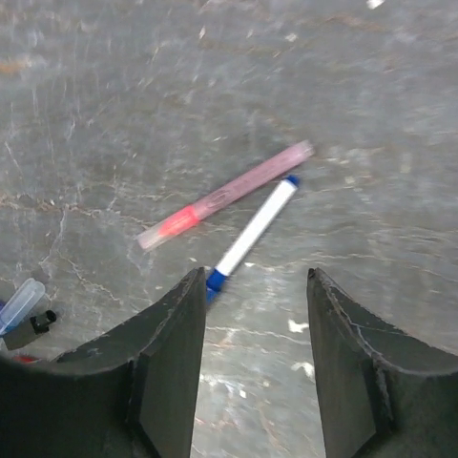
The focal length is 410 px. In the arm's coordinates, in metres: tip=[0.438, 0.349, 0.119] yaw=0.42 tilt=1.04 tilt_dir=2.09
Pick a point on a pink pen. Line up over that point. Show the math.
Pink pen: at (289, 157)
Going straight down, the gripper lands at: (286, 281)
Gap right in the picture ~ 0.003 m
Gap up in the picture ~ 0.073 m
Picture right, in the arm's axes = (cos(yaw), sin(yaw)) = (cos(0.42), sin(0.42)) = (0.913, 0.408)
Picture up, in the arm's axes = (-sin(yaw), cos(yaw)) = (-0.408, 0.913)
Move = gap right * picture right + gap up * picture up = 0.003 * (0.913, 0.408) + 0.073 * (-0.408, 0.913) = (-0.027, 0.068) m
New position = tip + move = (0.438, 0.349) + (-0.027, 0.068) = (0.411, 0.417) m
Length of the move = sqrt((-0.027)**2 + 0.068**2) = 0.073 m
Lined up already (within 0.02 m)? 0.073 >= 0.02, so no
